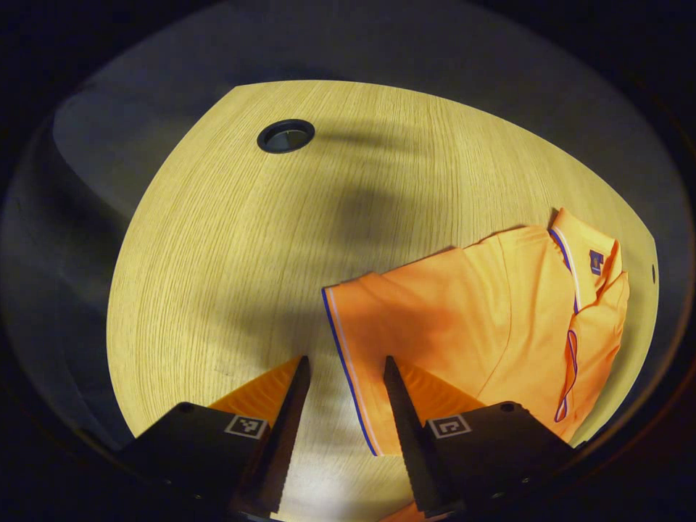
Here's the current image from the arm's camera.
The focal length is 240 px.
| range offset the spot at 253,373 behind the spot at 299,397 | 0.033 m. |
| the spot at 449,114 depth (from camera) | 0.204 m. |
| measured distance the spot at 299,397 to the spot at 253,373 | 0.055 m. |
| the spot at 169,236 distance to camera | 0.171 m. |
